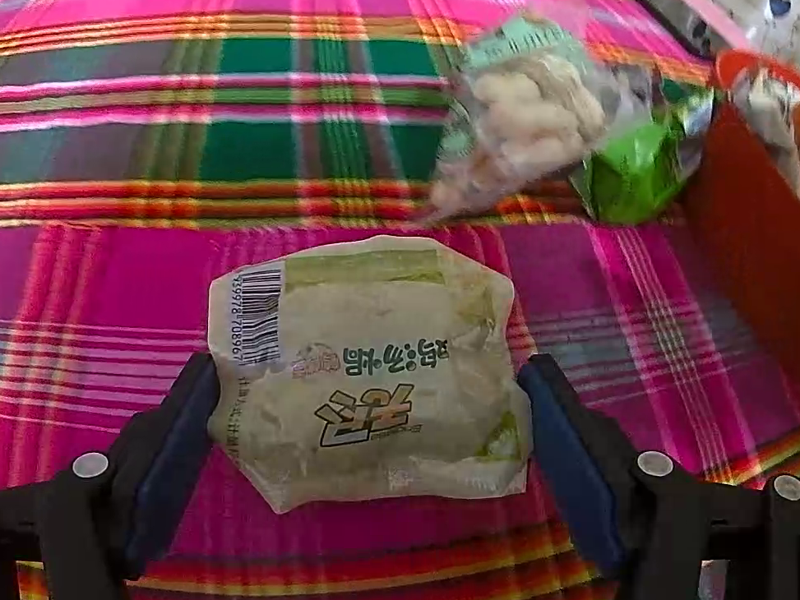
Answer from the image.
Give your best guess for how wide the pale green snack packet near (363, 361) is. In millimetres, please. The pale green snack packet near (363, 361): about 66 mm.
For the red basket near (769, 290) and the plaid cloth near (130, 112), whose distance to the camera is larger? That would be the plaid cloth.
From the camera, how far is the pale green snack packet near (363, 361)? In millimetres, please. About 104 mm.
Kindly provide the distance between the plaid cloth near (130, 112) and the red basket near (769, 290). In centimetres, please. I'd say 28.0 cm.
